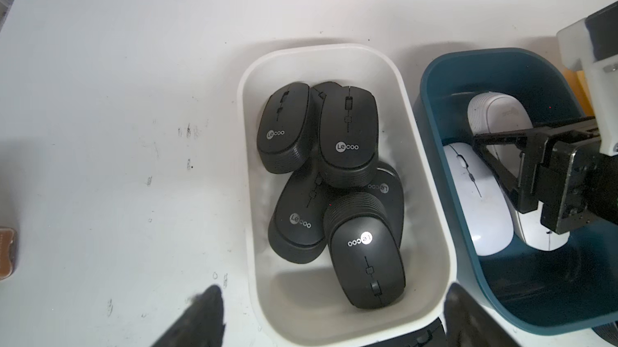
Would a rightward swipe starting at the glossy black oval plastic mouse located at x=289, y=119, as seen by the camera, head toward the stray mouse located at x=483, y=204? Answer: yes
If someone viewed this photo upside down, would the glossy black oval plastic mouse located at x=289, y=119 look lower than the stray mouse located at x=483, y=204 to them? Answer: yes
From the camera's view, which way should the stray mouse located at x=483, y=204 be slid if it is meant to get closer to the glossy black oval plastic mouse located at x=289, y=119 sideways: right or left? Answer: left
If you pan a magnifier downward starting at the photo's top edge, which of the stray mouse located at x=483, y=204 or the glossy black oval plastic mouse located at x=289, y=119 does it pass over first? Answer: the glossy black oval plastic mouse
